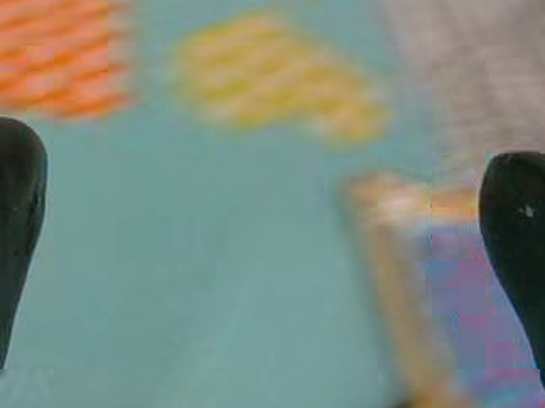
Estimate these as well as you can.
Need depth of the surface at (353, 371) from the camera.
roughly 267 millimetres
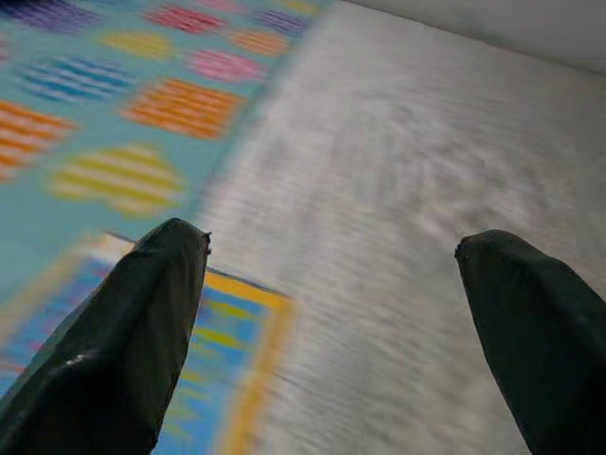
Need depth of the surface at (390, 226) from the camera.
roughly 414 millimetres
